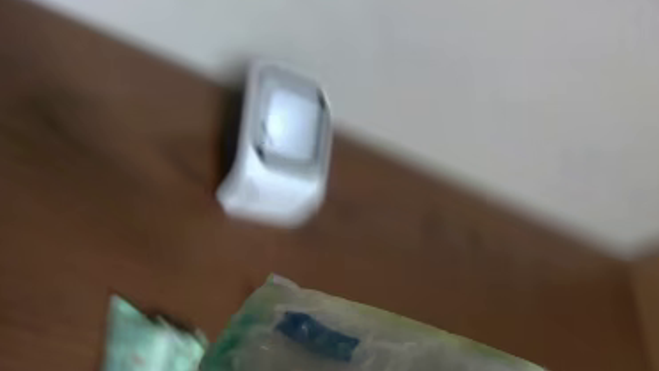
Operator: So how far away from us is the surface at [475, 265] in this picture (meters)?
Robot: 0.772 meters
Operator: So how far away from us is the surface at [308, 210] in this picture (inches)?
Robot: 24.8 inches
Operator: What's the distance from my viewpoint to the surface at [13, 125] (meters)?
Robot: 0.478 meters
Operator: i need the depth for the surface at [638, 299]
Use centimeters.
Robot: 102.1 centimeters
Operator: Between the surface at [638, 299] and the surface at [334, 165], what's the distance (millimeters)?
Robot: 705 millimeters
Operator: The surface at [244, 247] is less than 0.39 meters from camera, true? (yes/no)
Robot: No
